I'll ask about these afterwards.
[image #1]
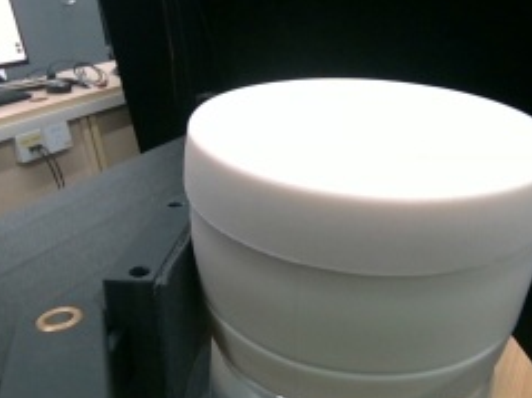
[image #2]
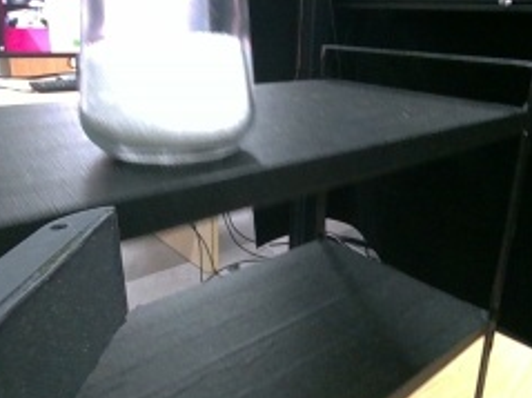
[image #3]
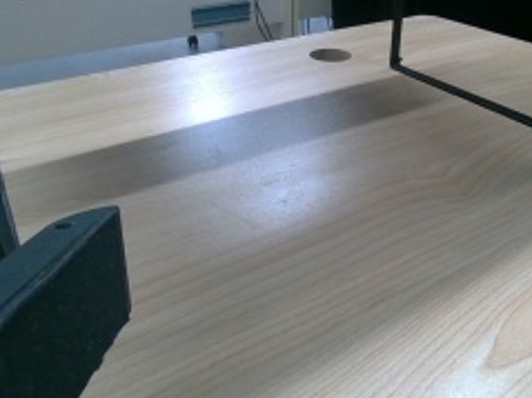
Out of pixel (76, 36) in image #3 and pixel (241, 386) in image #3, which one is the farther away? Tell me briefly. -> Farther: pixel (76, 36) in image #3
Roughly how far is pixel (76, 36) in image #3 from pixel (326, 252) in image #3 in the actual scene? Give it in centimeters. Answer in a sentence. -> It's about 138.6 cm.
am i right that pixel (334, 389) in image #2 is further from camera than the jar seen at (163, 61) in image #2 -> yes
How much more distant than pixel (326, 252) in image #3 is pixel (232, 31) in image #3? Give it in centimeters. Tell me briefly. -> By about 139.0 cm.
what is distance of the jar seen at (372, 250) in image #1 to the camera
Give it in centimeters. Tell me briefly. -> About 5.7 cm from the camera.
